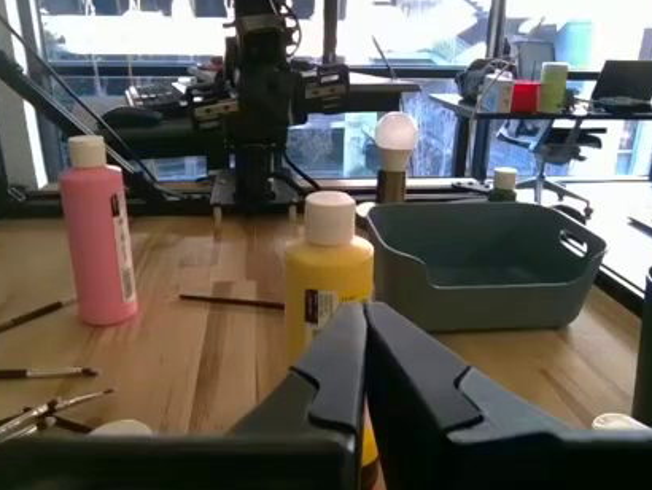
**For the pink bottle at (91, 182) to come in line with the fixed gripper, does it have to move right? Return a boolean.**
True

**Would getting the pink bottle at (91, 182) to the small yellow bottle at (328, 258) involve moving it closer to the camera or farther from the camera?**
closer

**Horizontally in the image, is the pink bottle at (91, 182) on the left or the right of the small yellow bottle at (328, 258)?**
left

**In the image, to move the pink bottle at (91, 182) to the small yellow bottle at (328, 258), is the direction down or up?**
down

